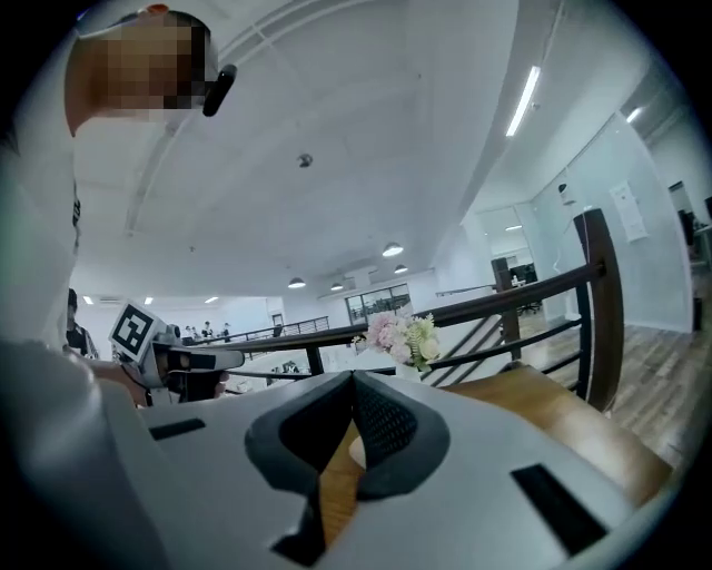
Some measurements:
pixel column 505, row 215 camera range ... 2.51 m.
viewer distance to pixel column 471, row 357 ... 0.59 m.
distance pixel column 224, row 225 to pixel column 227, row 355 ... 3.95 m.
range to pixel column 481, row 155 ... 1.07 m.
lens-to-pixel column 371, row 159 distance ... 2.47 m.
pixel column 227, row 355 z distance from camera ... 0.19 m.
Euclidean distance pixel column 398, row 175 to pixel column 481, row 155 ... 2.08 m.
